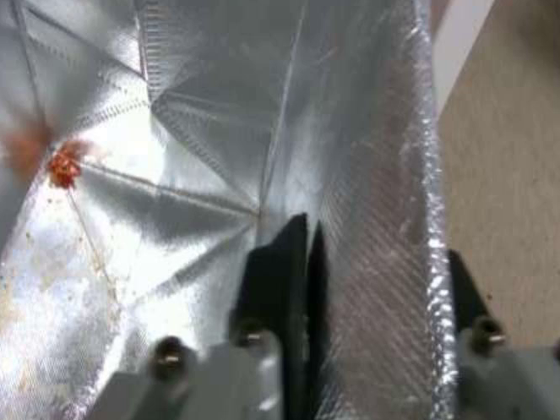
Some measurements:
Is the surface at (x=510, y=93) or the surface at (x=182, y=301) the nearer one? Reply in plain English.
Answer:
Should be the surface at (x=182, y=301).
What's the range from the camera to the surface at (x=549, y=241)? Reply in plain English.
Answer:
It's about 41.5cm away.
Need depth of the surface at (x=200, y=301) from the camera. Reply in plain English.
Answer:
It's 32.9cm away.
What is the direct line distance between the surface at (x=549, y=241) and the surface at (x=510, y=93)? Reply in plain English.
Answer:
My estimate is 18.2cm.
